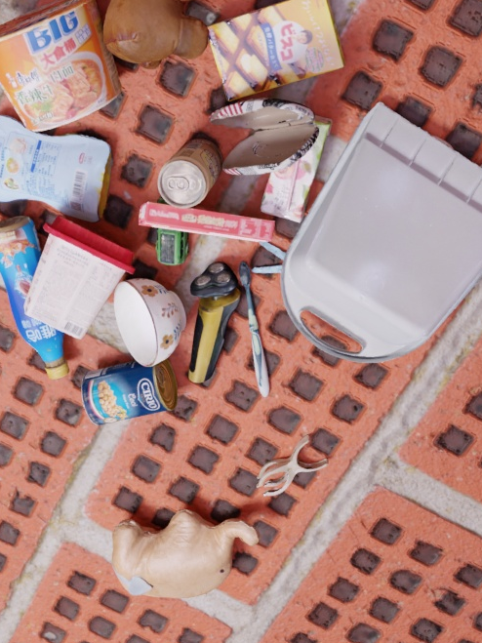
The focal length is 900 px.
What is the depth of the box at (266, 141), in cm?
99.4
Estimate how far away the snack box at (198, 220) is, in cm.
106.1
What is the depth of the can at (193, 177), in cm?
103.9
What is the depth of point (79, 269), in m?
1.040
